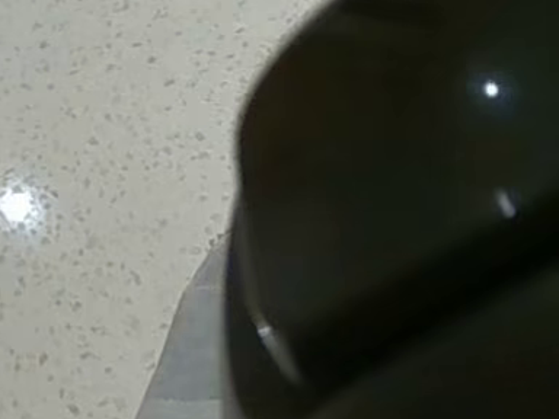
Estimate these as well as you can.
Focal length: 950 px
1. What's the length of the vector from the surface at (40, 154) to the surface at (32, 79) (cm)?
4.1
2. What's the length of the vector from the surface at (56, 9) to the surface at (54, 312) (cm)?
15.2
3. What's the length of the vector from the surface at (2, 175) to the surface at (37, 317) (cm)?
7.2
4. depth from camera for the surface at (2, 175)
I need it in cm.
39.4
5. Estimate depth: the surface at (37, 317). I need it in cm.
35.4
6. Estimate depth: the surface at (54, 312). I need it in cm.
35.3
7. Checking: how far is the surface at (56, 9) from my camera right now (cm)?
43.4
